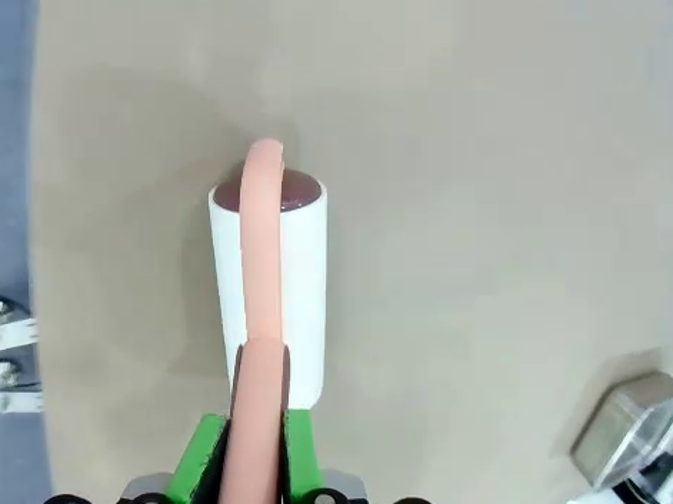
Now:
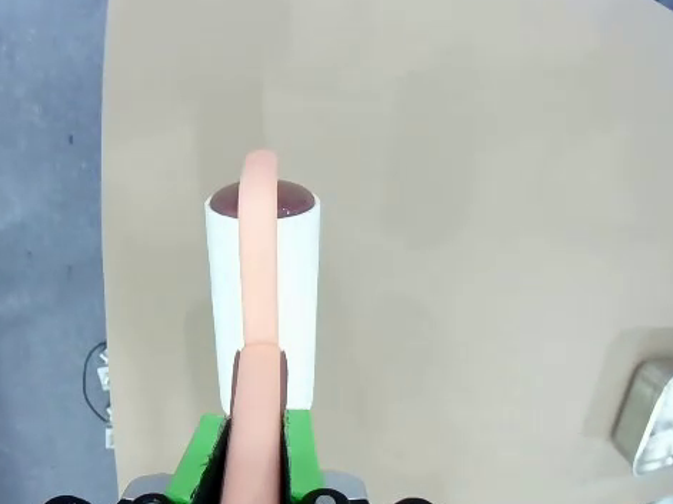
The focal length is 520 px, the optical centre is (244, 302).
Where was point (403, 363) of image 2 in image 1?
[402, 425]
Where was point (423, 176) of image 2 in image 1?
[471, 220]
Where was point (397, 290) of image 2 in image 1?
[413, 353]
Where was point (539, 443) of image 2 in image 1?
[508, 470]
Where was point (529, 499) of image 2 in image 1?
out of view
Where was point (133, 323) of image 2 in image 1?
[77, 421]
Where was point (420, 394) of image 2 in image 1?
[412, 451]
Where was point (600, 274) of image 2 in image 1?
[602, 312]
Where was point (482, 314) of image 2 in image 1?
[490, 366]
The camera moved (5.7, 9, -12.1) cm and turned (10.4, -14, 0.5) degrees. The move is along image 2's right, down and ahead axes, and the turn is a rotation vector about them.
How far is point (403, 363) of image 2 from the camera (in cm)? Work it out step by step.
In image 1: (402, 425)
Lens distortion: too large to triangulate
Depth by eye ≈ 40.2 cm
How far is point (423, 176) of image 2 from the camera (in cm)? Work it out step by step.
In image 1: (471, 220)
Lens distortion: too large to triangulate
Depth by eye ≈ 35.3 cm
